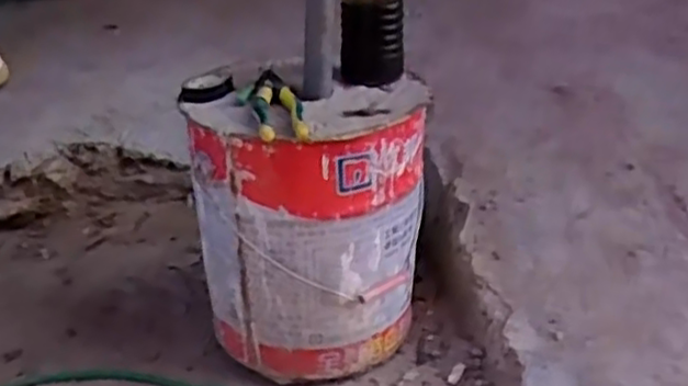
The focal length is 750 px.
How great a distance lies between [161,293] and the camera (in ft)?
3.694

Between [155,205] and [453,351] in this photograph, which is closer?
[453,351]

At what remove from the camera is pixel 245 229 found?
82.2cm

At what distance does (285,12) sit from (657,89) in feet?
2.356

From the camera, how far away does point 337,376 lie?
3.014 ft

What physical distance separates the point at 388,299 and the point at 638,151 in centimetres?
47.0

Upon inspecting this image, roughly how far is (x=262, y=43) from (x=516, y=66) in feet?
1.554

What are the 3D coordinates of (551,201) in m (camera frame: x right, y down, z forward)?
(0.289, 0.011, 1.045)

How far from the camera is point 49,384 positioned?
969 mm

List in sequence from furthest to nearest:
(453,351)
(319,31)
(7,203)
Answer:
(7,203) > (453,351) > (319,31)

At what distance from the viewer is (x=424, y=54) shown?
4.688 ft

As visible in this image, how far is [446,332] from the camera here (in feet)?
3.197

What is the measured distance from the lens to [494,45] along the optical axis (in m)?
1.226

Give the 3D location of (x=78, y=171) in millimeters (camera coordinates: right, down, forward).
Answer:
(-453, -36, 1275)

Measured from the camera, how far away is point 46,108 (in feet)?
4.261

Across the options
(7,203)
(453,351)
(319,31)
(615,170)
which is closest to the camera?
(319,31)

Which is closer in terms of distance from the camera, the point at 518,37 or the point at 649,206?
the point at 649,206

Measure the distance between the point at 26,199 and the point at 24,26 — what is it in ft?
1.793

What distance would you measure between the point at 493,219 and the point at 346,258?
0.918 ft

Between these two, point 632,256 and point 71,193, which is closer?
point 632,256

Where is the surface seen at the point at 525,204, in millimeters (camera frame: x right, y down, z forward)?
(252, 16, 1046)

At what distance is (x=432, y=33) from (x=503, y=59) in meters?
0.224

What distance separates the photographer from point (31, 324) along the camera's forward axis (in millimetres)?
1097
